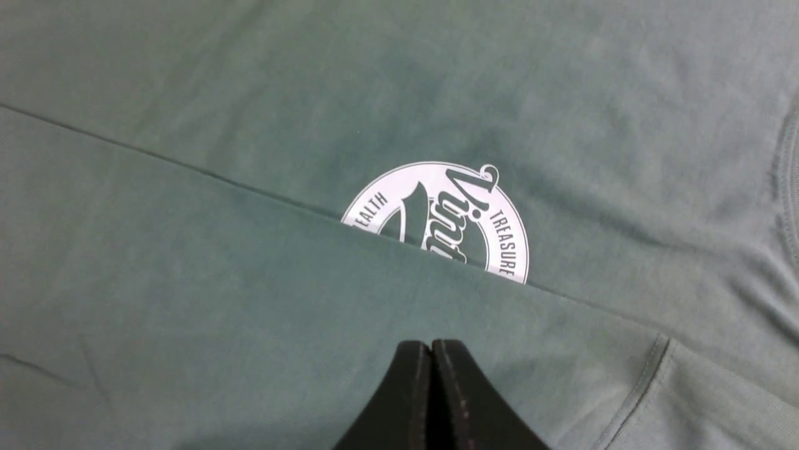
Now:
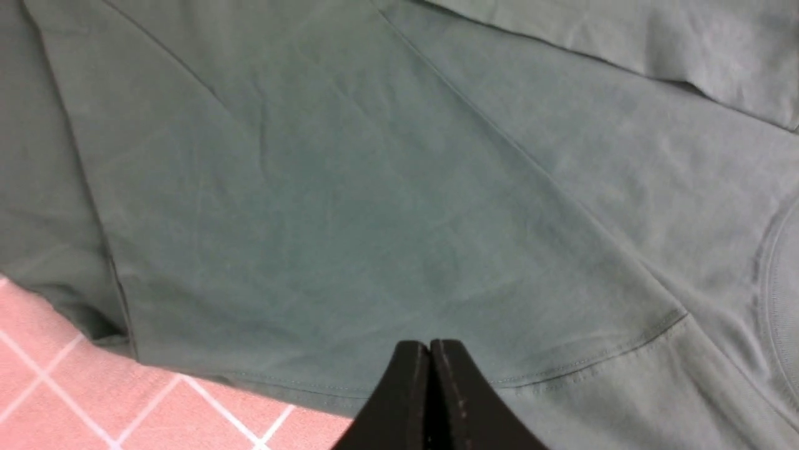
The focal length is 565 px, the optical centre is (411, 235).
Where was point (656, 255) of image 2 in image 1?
[654, 191]
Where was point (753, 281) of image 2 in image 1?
[773, 199]
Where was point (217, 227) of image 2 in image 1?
[150, 263]
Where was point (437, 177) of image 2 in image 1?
[387, 153]
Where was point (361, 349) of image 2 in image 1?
[332, 370]
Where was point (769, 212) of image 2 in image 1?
[780, 112]
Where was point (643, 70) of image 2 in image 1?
out of view
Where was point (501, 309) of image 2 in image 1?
[484, 291]
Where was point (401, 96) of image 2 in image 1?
[330, 67]
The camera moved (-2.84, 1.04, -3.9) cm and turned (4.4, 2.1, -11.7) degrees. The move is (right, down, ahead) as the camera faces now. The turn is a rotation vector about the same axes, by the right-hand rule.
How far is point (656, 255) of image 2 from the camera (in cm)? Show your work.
Same point in image 1: (654, 191)
Lens distortion: small
Without the rotation = (654, 191) rotated by (-4.4, -2.1, 11.7) degrees = (629, 282)
Parallax in x = 629 - 656 = -27 px
Pixels from centre = 629 - 411 = 218 px
Depth = (focal length × move right - pixels from centre × move ahead) / parallax = (565 × (-2.84) - 218 × (-3.9)) / (-27) = (-1604.6 - (-850.2)) / (-27) = -754.4 / (-27) = 27.9 cm
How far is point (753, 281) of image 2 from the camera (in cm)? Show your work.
Same point in image 1: (773, 199)
Lens distortion: small
Without the rotation = (773, 199) rotated by (-4.4, -2.1, 11.7) degrees = (741, 313)
Parallax in y = 313 - 281 = 32 px
Pixels from centre = 313 - 235 = 78 px
Depth = (focal length × move down - pixels from centre × move ahead) / parallax = (565 × 1.04 - 78 × (-3.9)) / 32 = (587.6 - (-304.2)) / 32 = 891.8 / 32 = 27.9 cm
